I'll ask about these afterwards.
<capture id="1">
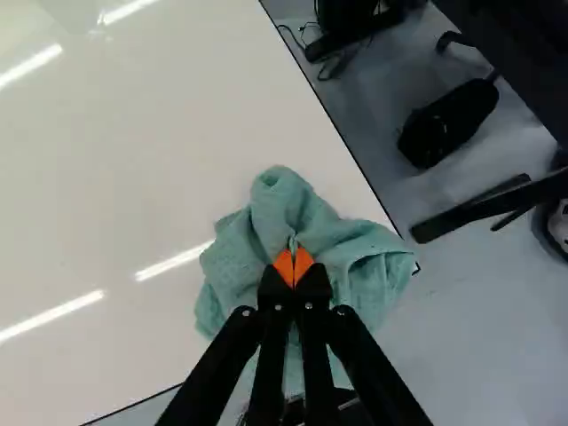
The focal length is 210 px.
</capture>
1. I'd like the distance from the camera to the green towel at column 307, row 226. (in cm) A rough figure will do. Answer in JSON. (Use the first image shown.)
{"answer_cm": 20}
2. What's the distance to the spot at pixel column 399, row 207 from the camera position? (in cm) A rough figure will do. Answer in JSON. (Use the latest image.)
{"answer_cm": 99}
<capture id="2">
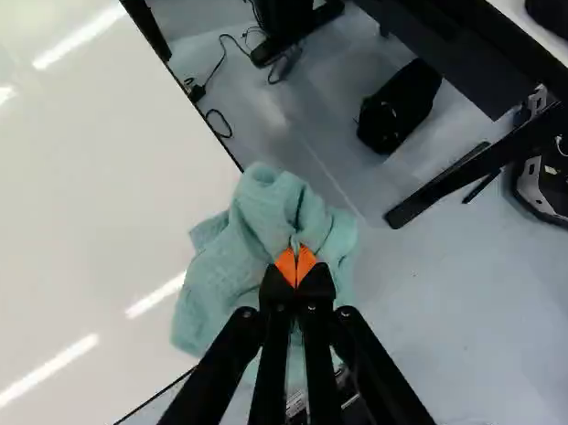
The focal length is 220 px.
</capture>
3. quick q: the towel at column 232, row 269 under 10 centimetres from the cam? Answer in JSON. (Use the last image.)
{"answer": false}
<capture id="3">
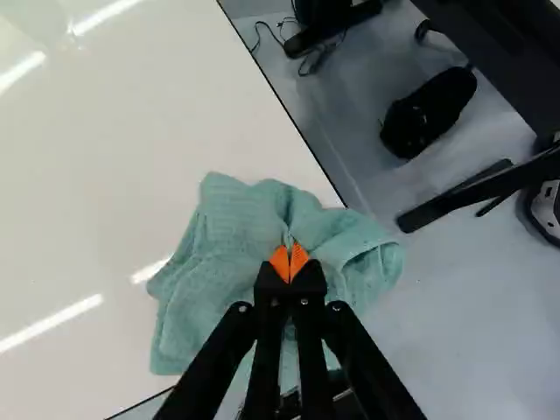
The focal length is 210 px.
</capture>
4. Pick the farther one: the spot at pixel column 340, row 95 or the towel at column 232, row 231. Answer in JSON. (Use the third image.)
{"answer": "spot at pixel column 340, row 95"}
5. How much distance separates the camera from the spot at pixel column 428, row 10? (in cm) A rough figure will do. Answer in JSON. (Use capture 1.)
{"answer_cm": 116}
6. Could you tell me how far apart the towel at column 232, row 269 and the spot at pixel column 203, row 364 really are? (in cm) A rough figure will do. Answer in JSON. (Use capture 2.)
{"answer_cm": 9}
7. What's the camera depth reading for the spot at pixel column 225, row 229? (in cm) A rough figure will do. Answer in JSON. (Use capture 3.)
{"answer_cm": 19}
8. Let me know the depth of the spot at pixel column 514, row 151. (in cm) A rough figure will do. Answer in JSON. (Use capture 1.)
{"answer_cm": 100}
